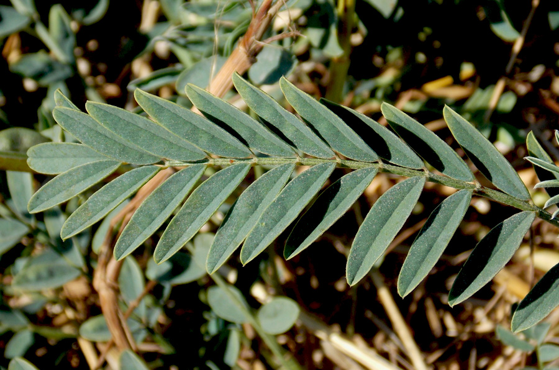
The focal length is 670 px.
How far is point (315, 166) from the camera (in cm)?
12.6
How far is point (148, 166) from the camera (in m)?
0.126
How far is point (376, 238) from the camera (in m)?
0.124
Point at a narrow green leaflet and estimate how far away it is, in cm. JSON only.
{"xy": [144, 133], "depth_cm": 12.5}
